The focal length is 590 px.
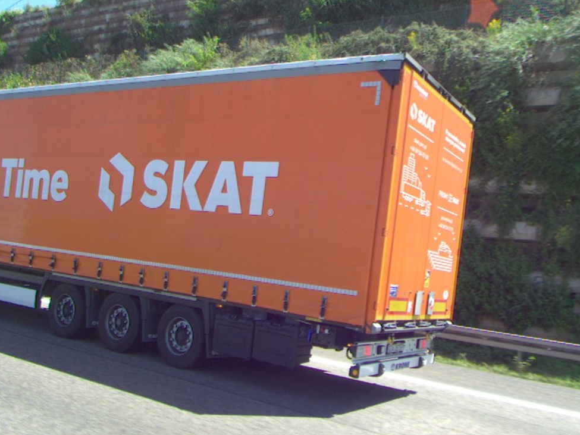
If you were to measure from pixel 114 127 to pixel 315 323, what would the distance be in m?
4.50

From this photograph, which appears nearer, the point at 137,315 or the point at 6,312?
the point at 137,315

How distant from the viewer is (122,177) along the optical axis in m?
9.21

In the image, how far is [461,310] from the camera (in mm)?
6640

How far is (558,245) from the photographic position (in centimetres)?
1476

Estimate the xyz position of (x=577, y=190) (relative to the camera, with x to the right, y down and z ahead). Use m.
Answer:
(7.43, -0.69, 14.84)

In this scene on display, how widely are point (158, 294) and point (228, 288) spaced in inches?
52.8

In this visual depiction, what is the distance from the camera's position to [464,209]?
6.25 metres

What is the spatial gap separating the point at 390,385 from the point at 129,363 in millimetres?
3833

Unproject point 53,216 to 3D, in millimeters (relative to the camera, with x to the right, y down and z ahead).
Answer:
(-3882, 4, 10054)

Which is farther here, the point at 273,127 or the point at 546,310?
the point at 546,310

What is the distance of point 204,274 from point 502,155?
4147mm

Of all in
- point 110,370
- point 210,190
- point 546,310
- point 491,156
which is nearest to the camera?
point 491,156

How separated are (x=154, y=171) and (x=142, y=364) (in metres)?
2.67

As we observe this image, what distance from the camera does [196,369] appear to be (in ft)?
26.8

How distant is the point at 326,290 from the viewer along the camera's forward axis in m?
6.79

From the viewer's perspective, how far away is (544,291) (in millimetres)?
14348

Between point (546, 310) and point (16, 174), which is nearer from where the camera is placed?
point (16, 174)

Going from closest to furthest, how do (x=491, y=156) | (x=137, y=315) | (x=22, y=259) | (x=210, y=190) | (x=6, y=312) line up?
(x=491, y=156)
(x=210, y=190)
(x=137, y=315)
(x=22, y=259)
(x=6, y=312)

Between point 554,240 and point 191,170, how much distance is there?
1061cm

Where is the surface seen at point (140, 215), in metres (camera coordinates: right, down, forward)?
(-2.18, -0.01, 8.87)

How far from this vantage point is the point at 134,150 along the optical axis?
910 centimetres

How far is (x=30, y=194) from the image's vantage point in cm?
1052
